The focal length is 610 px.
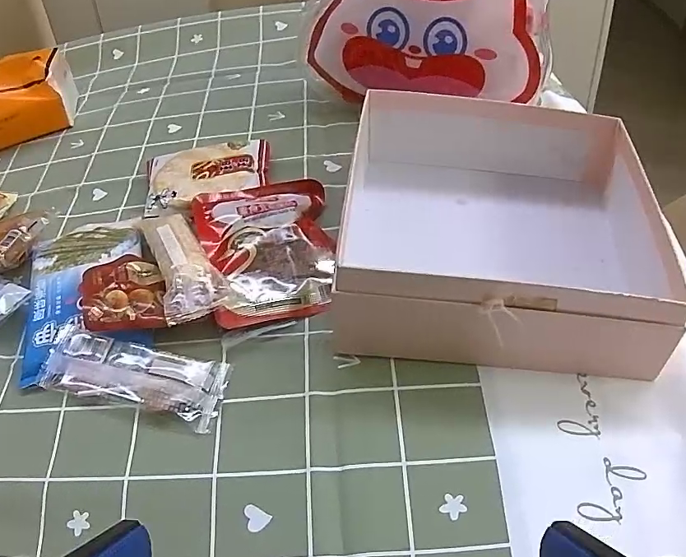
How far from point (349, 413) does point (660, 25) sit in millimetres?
3282

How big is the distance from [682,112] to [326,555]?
2421 mm

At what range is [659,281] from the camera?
0.34m

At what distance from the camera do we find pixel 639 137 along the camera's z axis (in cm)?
196.9

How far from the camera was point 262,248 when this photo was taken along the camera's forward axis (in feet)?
1.31

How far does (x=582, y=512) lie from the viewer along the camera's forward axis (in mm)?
281

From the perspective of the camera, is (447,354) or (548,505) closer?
(548,505)

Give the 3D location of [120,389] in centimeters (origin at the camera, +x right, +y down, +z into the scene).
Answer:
(-12.9, 6.1, 33.5)

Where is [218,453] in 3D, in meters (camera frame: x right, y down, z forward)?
(-0.067, 0.092, 0.314)

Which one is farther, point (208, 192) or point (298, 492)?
point (208, 192)

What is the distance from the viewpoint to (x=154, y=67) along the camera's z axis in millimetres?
661

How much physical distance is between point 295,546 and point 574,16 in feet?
4.83

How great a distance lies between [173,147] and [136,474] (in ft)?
1.06

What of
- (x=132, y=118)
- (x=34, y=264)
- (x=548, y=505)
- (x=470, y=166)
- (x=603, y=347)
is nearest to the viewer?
(x=548, y=505)

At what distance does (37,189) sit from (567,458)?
0.48m

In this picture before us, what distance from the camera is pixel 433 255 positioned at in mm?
415

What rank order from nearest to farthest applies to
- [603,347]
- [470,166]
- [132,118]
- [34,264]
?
[603,347] < [34,264] < [470,166] < [132,118]

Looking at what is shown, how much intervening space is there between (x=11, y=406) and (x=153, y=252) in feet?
0.45

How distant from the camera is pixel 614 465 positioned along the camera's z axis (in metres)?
0.30

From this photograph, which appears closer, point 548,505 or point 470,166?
point 548,505

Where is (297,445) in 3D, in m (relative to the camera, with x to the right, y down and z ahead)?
(-0.024, 0.088, 0.317)

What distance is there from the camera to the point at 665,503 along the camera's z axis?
0.28 metres

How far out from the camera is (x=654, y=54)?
97.50 inches
